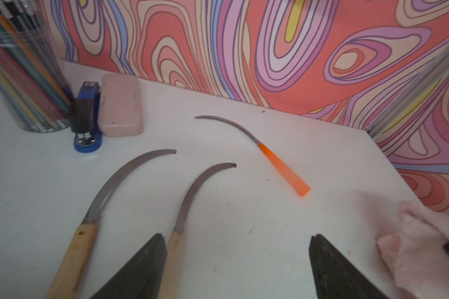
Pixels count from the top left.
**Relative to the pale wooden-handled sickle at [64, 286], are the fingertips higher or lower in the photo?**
higher

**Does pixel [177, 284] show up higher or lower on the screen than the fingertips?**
lower

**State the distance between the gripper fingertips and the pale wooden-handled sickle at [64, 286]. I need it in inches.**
8 in

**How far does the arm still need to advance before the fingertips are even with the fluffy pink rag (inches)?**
4 in

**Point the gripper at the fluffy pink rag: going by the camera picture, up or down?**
down

